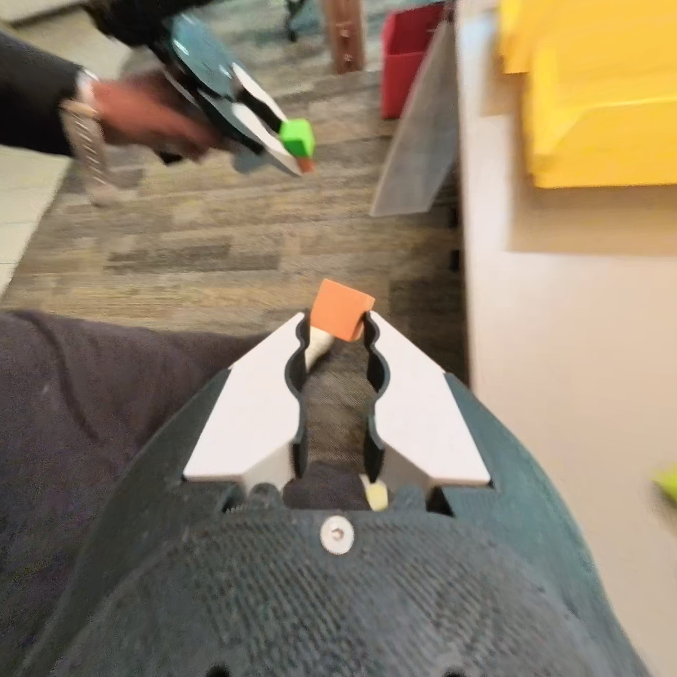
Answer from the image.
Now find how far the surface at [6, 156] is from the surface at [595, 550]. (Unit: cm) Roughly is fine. Best guess: 367 cm.
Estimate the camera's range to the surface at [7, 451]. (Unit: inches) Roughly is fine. Estimated at 7 in.
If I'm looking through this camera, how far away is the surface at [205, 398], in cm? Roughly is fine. 8 cm, roughly.
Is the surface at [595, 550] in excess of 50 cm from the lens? No
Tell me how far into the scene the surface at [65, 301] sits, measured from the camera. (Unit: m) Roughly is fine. 1.49 m.
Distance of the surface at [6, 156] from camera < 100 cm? No
